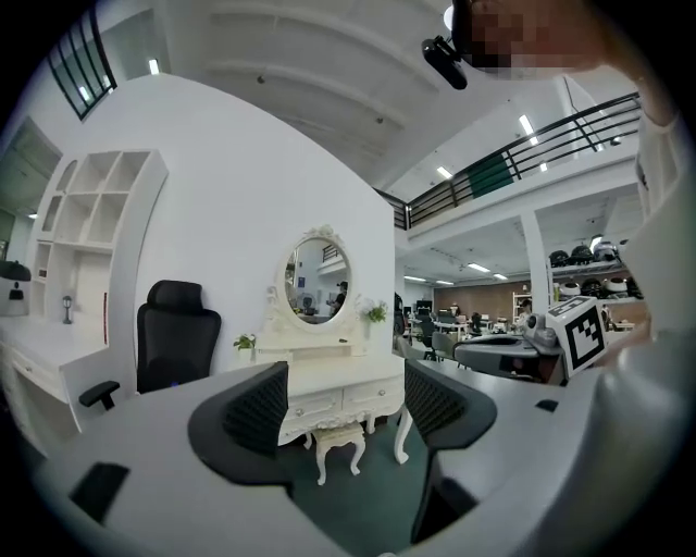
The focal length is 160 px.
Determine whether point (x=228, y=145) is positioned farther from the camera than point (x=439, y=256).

no

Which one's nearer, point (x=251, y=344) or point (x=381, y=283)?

It looks like point (x=251, y=344) is nearer.

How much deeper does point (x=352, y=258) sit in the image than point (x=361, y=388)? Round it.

It's 53 cm farther away.

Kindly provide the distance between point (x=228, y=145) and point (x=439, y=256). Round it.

I'd say 486 cm.

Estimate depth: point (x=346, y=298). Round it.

116 cm.

